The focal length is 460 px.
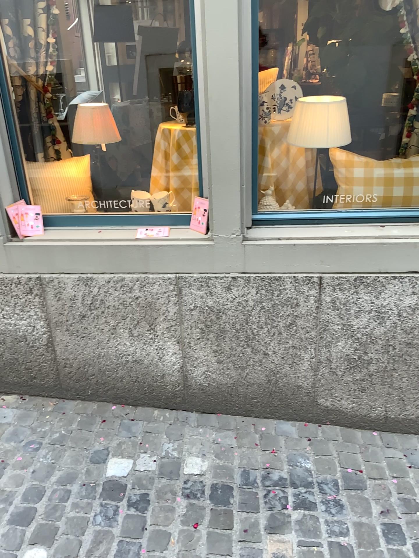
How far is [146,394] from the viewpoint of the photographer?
7.52ft

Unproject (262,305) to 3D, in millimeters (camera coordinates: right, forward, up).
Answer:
(236, 2055, -143)

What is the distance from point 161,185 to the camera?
2.46 metres

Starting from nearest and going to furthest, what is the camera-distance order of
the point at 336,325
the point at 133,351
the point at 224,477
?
the point at 224,477 → the point at 336,325 → the point at 133,351

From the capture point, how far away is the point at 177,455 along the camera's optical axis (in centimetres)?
203

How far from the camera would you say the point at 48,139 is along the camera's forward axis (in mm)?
2279

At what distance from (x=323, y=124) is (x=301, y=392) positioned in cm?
122

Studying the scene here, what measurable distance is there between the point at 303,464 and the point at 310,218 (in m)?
1.07

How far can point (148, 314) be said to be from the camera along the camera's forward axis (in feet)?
6.97

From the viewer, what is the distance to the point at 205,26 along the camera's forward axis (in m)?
1.64

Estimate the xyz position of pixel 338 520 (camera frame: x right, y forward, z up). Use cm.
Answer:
(49, 176, -94)

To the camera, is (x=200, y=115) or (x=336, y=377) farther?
(x=336, y=377)

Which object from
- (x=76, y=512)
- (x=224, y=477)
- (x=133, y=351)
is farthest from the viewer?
(x=133, y=351)

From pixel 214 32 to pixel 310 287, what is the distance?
1.07 metres

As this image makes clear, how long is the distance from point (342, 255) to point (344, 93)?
1.47m

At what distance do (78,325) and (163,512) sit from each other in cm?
90

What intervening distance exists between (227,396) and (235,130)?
1237 millimetres

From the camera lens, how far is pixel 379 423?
7.29 ft

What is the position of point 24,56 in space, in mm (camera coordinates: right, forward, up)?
(-818, 2057, 960)

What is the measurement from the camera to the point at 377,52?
9.37ft

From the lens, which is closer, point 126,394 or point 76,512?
point 76,512

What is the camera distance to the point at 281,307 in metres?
2.05

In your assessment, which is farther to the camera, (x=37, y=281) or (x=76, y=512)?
(x=37, y=281)
